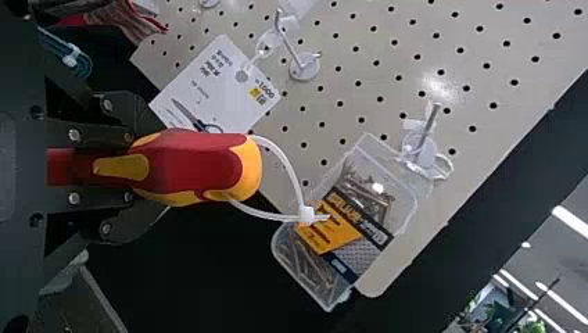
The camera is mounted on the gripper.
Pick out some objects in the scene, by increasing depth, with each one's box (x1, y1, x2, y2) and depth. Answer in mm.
- blue cable: [37, 26, 93, 80]; 258 mm
- white price card: [150, 35, 280, 133]; 258 mm
- white pegboard: [133, 0, 588, 297]; 288 mm
- red striped glove: [58, 0, 168, 44]; 308 mm
- metal pegboard hook: [275, 8, 322, 82]; 335 mm

